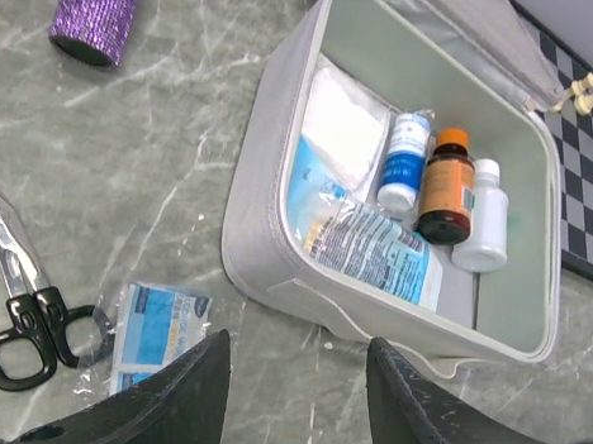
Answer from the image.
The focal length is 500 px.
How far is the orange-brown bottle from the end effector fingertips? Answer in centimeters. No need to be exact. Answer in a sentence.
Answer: It's 29 cm.
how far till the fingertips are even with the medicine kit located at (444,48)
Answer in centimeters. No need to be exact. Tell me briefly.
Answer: Still 31 cm.
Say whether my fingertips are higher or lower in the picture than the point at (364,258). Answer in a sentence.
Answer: In the picture, the fingertips appear lower than the point at (364,258).
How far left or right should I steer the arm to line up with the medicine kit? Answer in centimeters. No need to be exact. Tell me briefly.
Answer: Roughly 10 cm to the right for the medicine kit.
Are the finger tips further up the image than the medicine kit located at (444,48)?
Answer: No.
